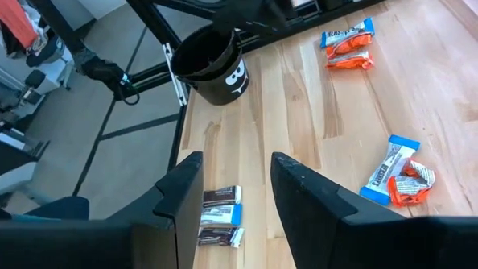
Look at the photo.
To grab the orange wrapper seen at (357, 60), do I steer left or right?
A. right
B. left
A
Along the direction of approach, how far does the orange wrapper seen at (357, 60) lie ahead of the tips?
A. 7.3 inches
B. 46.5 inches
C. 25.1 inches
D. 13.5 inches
D
